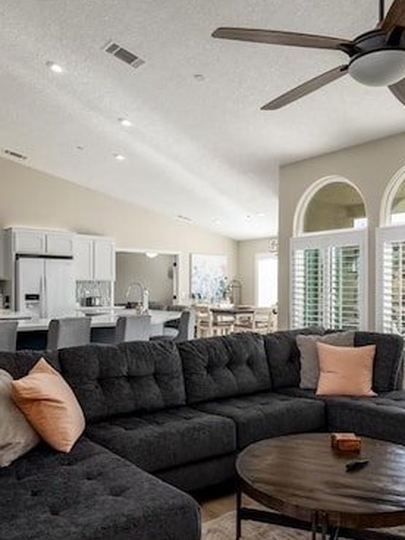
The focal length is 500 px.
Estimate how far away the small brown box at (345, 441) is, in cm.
239.8
